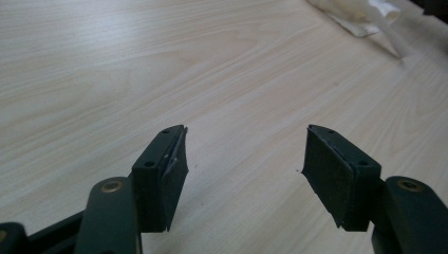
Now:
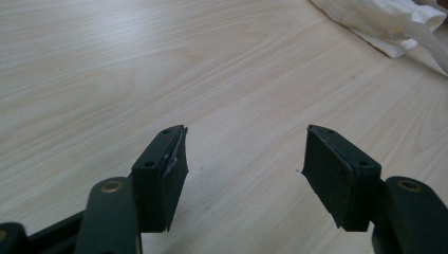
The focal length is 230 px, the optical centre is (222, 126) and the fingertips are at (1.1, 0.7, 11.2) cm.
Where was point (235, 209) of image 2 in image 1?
[230, 205]
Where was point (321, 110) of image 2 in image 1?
[307, 113]
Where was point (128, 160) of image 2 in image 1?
[124, 157]
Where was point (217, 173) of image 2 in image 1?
[211, 170]
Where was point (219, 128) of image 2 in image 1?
[212, 128]
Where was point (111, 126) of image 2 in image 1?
[107, 124]
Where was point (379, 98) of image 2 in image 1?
[359, 104]
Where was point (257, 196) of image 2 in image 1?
[250, 193]
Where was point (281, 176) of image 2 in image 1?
[270, 175]
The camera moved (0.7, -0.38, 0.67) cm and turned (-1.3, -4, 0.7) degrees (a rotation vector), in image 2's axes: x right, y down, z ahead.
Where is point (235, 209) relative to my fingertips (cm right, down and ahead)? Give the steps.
In image 1: (230, 205)
Lens distortion: small, but the parallax is too slight for a reliable depth
Depth by eye ≈ 13.6 cm
Right of the camera = (x − centre x) × depth / focal length = (235 − 222) × 13.6 / 230 = 0.8 cm
Down from the camera = (y − centre y) × depth / focal length = (209 − 126) × 13.6 / 230 = 4.9 cm
Offset = (right, down, depth) − fingertips = (0.8, 4.9, 13.6) − (1.1, 0.7, 11.2) = (-0.3, 4.2, 2.4) cm
Between the fingers? no
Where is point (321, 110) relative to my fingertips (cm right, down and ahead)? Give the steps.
In image 1: (307, 113)
Lens distortion: small
Without the rotation = (307, 113) rotated by (1.3, 4, -0.7) degrees = (326, 106)
Shift in x = 326 − 321 = 5 px, too small to triangulate
Depth by eye ≈ 19.1 cm
Right of the camera = (x − centre x) × depth / focal length = (321 − 222) × 19.1 / 230 = 8.2 cm
Down from the camera = (y − centre y) × depth / focal length = (110 − 126) × 19.1 / 230 = -1.3 cm
Offset = (right, down, depth) − fingertips = (8.2, -1.3, 19.1) − (1.1, 0.7, 11.2) = (7.1, -2.0, 7.9) cm
Between the fingers? no
